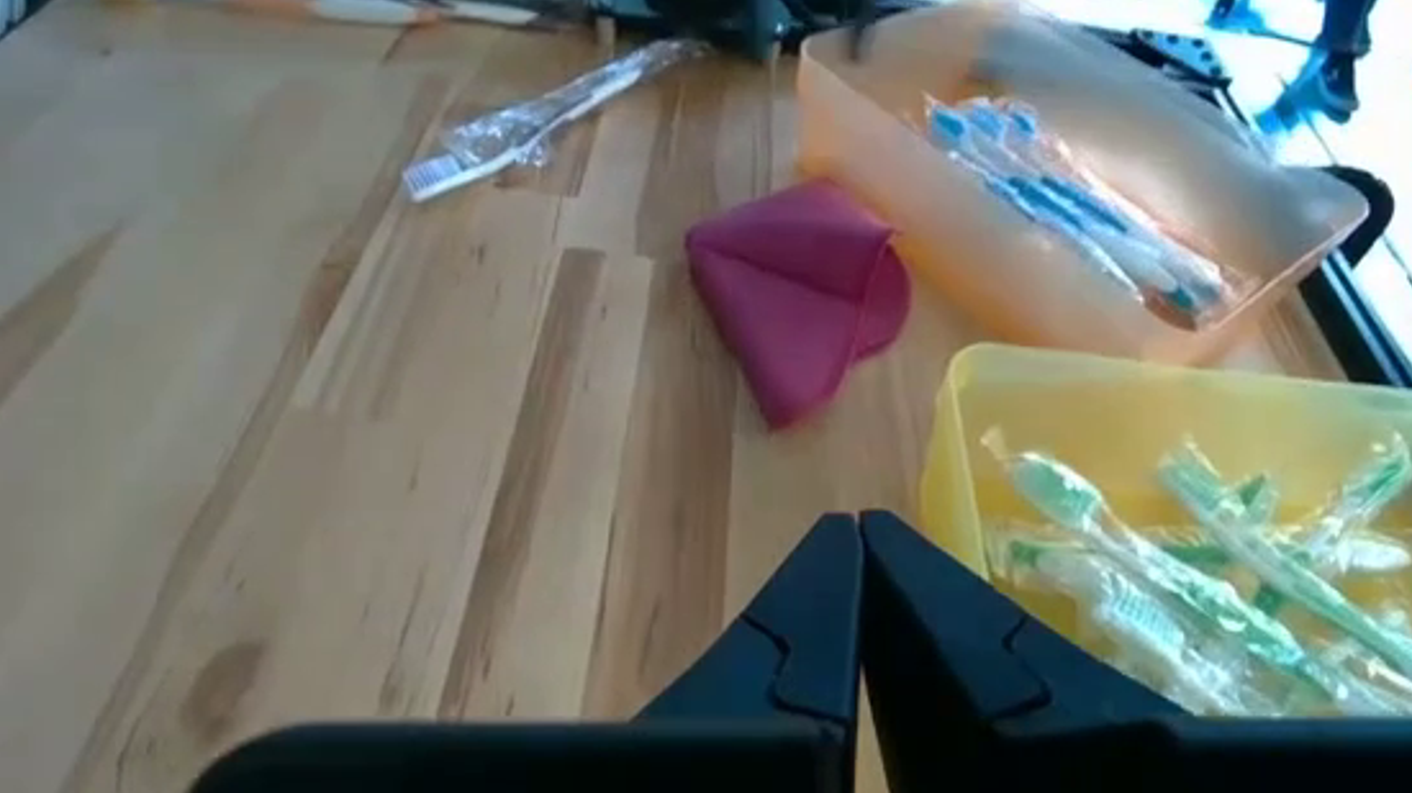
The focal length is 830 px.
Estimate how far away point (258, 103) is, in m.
0.43
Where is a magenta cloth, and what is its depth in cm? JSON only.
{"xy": [799, 270], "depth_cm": 39.6}
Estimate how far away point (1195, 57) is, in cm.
61.0
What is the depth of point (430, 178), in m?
0.41
